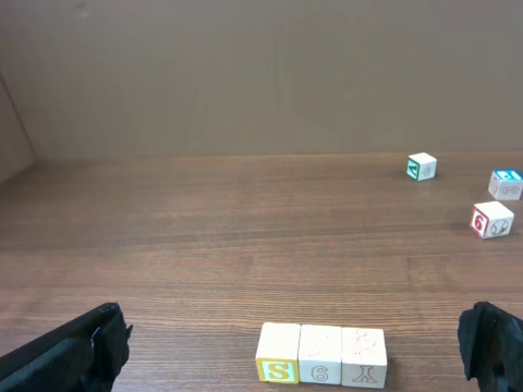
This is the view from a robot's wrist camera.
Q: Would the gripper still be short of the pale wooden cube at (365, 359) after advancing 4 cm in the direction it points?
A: Yes
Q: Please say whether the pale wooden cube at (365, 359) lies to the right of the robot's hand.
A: Yes
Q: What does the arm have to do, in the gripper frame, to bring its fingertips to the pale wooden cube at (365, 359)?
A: 4.5 cm to the right / 13.2 cm down / 9.5 cm forward
